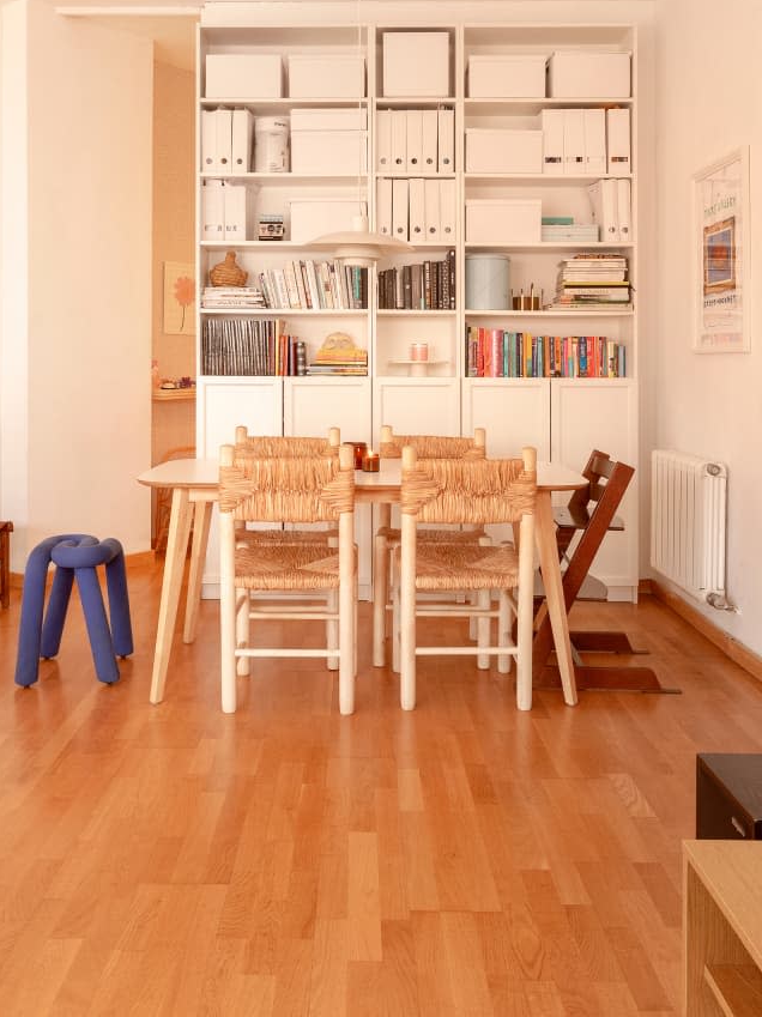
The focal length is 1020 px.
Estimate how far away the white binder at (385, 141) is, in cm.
520.3
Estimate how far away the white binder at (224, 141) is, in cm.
520.7
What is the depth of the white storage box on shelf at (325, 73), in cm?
518.8
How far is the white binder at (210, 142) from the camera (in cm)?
521.9
